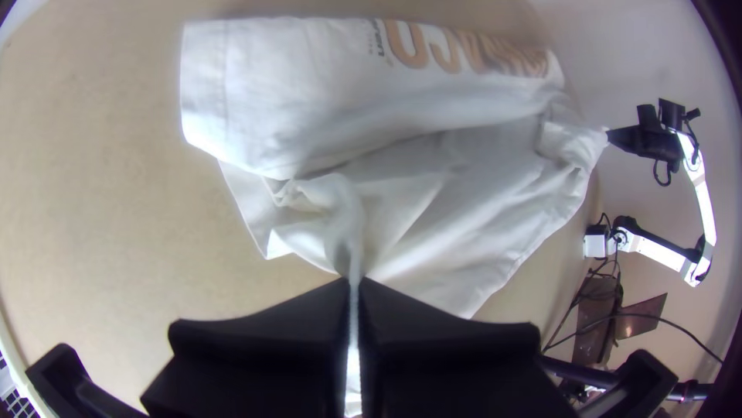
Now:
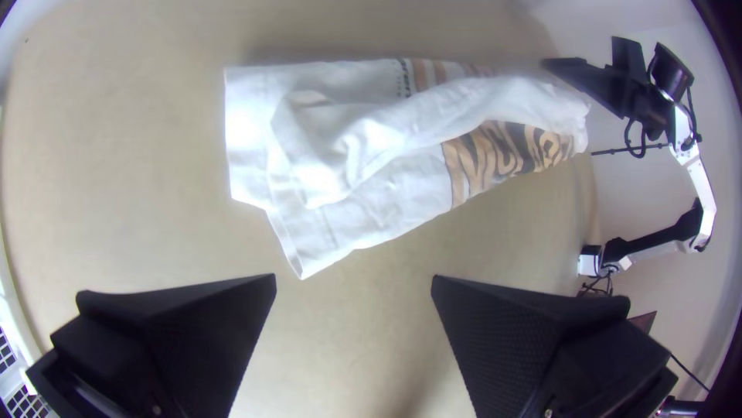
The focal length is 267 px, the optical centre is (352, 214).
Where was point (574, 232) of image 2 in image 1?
[577, 211]
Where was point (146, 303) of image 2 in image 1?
on the gripper
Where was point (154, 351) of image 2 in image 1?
on the gripper
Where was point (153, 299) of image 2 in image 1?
on the gripper
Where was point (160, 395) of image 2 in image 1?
on the gripper
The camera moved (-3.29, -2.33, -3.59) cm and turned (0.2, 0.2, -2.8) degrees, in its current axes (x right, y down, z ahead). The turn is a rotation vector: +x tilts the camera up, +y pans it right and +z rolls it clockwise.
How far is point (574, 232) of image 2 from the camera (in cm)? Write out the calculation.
In image 1: (577, 211)
Lens distortion: too large to triangulate
Depth by eye ≈ 45.8 cm
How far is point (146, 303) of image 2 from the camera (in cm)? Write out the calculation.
In image 1: it moves with the camera, so can't triangulate
Depth by eye ≈ 4.7 cm
